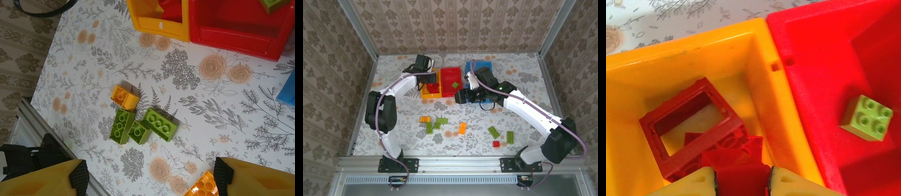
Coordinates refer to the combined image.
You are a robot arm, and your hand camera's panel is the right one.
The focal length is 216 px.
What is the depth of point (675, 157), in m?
0.142
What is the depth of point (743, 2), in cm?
22.7
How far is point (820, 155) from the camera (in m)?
0.126
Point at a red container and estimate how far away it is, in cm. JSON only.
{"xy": [808, 35], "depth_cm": 17.3}
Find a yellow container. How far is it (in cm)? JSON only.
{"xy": [615, 79], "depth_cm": 13.5}
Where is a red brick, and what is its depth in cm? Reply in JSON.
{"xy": [738, 181], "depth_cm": 7.6}
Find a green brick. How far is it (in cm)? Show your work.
Location: (866, 118)
Edges: (859, 136), (876, 102)
Apparent size = sqrt((876 - 859)^2 + (136 - 102)^2) = 38 px
True size ≈ 3.5 cm
Depth = focal length * true size / apparent size = 216 * 3.5 / 38 = 19.9 cm
